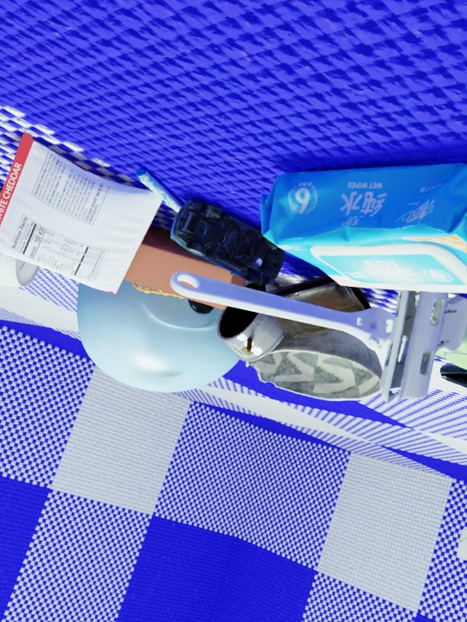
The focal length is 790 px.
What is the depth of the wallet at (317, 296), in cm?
89.2
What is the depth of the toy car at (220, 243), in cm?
78.8
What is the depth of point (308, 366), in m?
0.996
